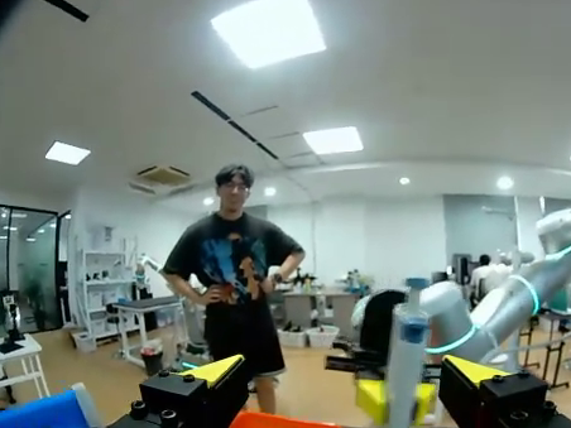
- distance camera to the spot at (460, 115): 84.9 inches
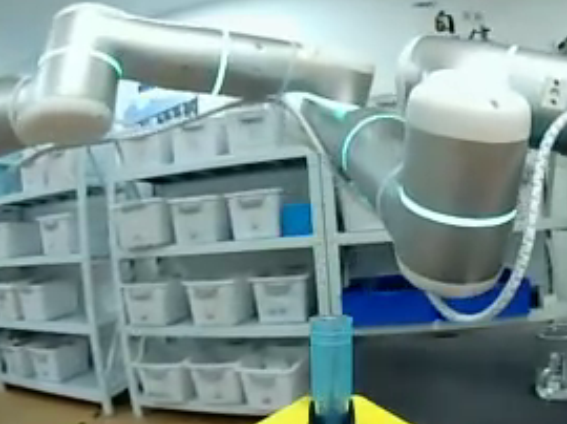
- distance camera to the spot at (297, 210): 82.6 inches
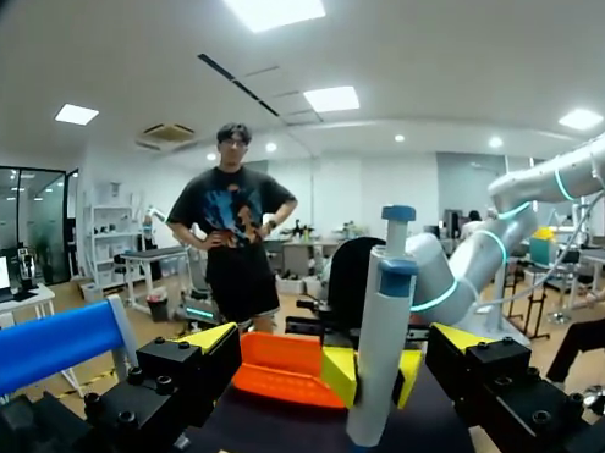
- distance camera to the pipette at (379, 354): 4.5 inches
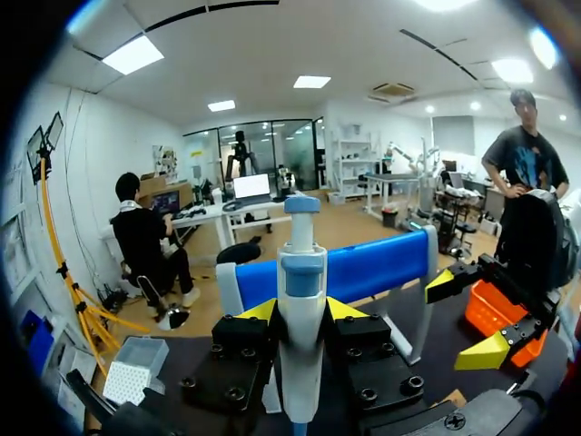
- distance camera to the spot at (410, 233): 9.4 inches
